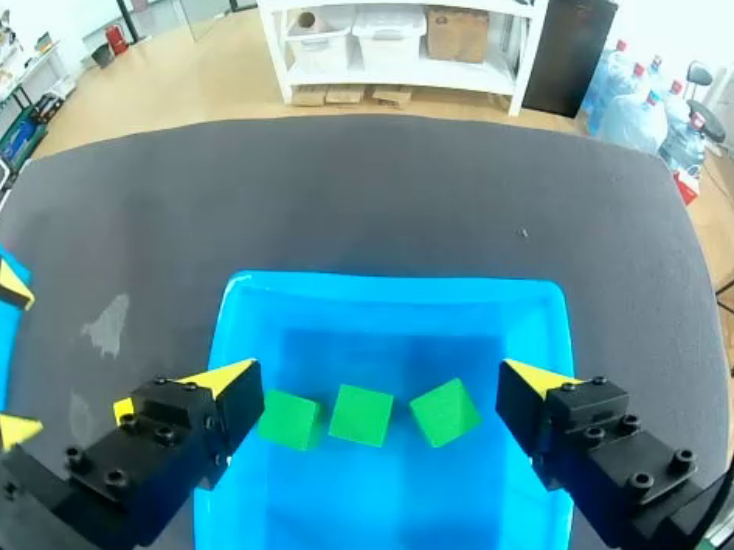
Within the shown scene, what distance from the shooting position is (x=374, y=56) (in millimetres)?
1147

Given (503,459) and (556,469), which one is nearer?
(556,469)

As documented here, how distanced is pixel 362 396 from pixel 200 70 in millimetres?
2410

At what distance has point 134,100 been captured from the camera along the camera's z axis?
1.715 m

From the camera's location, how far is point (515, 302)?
0.472 feet

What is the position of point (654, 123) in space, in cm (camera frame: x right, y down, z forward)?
(101.2, -52.2, 73.2)

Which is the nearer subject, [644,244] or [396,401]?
[396,401]

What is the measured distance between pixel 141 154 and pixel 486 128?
41.7 centimetres

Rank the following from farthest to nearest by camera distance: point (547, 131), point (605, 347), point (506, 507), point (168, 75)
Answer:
point (168, 75) > point (547, 131) > point (605, 347) > point (506, 507)

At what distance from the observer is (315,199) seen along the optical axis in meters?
0.267

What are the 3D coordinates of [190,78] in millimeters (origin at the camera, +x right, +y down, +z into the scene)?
(-1237, -1288, 1693)

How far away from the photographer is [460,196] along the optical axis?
0.255 m

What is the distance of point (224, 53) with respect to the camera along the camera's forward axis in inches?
70.09

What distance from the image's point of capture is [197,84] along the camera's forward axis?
64.46 inches

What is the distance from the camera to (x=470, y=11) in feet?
3.172

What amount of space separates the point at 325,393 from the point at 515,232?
18.3 centimetres

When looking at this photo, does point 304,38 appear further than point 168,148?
Yes

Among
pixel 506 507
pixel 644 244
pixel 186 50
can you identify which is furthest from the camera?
pixel 186 50

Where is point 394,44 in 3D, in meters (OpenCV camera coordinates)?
(0.095, -0.917, 1.074)

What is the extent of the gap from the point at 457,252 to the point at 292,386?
148mm

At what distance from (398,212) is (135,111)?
239.8cm

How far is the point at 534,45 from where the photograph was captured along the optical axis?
92.4cm

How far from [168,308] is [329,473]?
18.0cm
